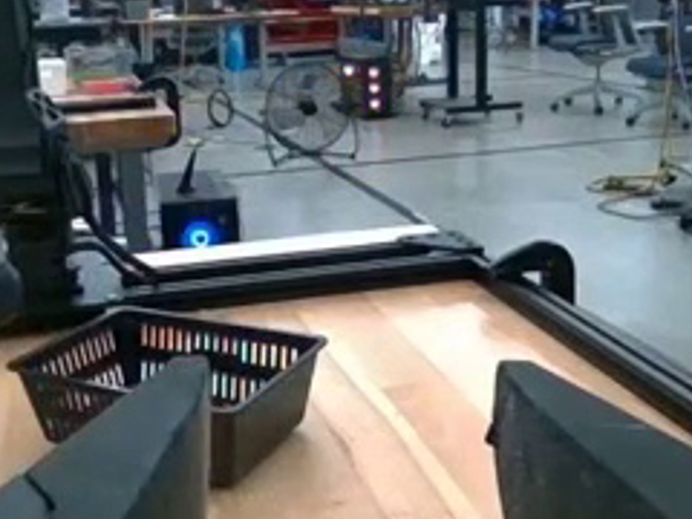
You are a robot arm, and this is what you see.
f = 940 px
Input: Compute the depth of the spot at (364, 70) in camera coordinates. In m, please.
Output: 5.10
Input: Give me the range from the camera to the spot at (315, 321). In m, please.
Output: 0.74
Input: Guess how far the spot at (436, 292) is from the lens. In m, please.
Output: 0.80
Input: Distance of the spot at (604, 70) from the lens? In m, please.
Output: 5.45
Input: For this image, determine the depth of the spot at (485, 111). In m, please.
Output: 5.48
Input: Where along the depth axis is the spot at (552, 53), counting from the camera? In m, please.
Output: 5.69
